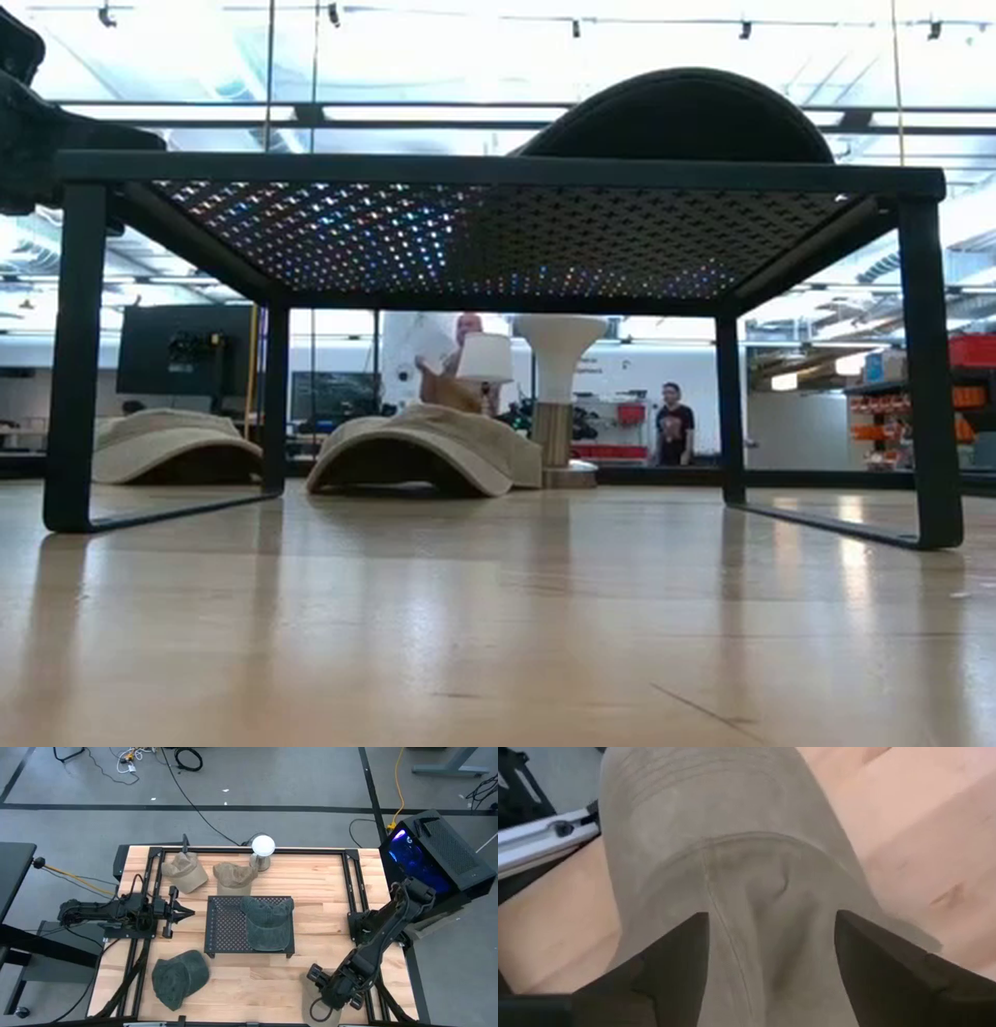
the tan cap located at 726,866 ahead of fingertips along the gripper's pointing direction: 49 mm.
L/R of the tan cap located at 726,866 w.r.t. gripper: Left.
